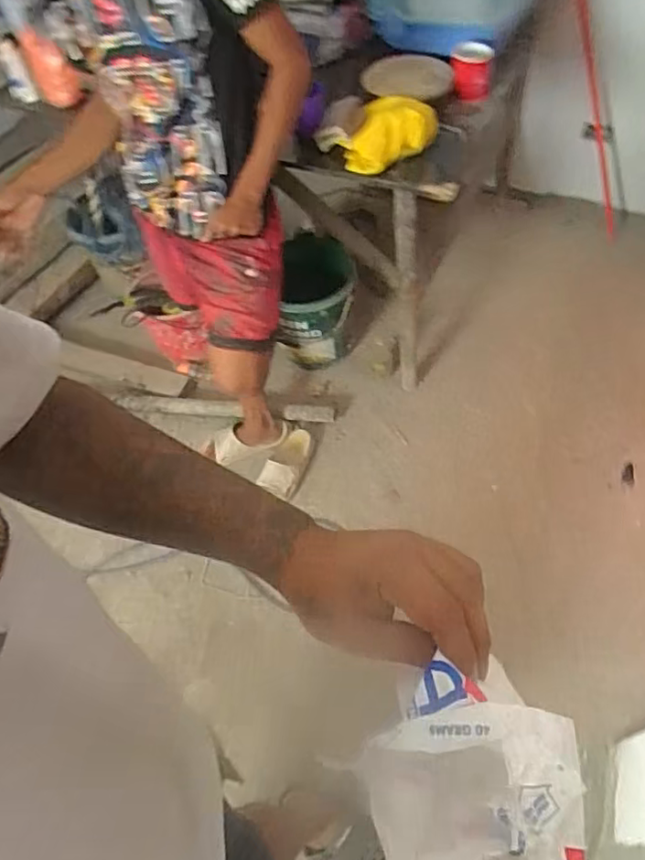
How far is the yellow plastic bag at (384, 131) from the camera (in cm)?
124.6
